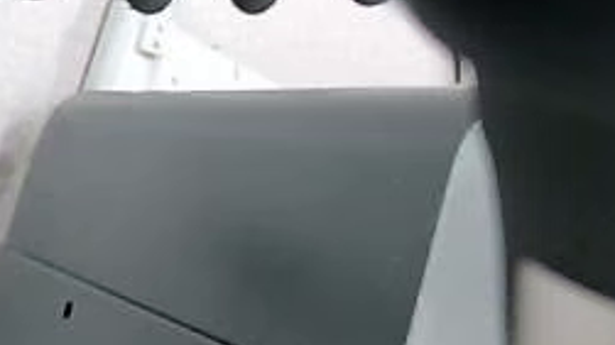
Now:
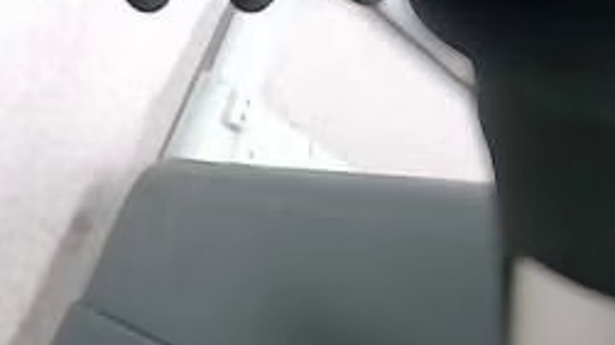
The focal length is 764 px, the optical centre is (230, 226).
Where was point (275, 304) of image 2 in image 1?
[176, 231]
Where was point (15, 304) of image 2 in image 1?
out of view
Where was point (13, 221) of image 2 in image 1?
out of view
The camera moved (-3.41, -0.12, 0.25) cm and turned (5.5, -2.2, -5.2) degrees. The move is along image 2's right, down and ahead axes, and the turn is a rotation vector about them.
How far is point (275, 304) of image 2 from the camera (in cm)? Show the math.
In image 1: (176, 231)
Lens distortion: small
Corrected for the turn = (176, 231) rotated by (-5.5, 2.2, 5.2) degrees = (202, 301)
Shift in x = 202 - 275 = -73 px
Pixels from centre = 202 - 230 = -28 px
Depth = (focal length · move right - pixels from centre · move ahead) / shift = (764 · (-3.41) - (-28) · 0.25) / (-73) = (-2605.24 - (-7)) / (-73) = -2598.24 / (-73) = 35.6 cm
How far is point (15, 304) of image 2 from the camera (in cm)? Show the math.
In image 1: out of view, so can't triangulate
Estimated depth ≈ 55.6 cm
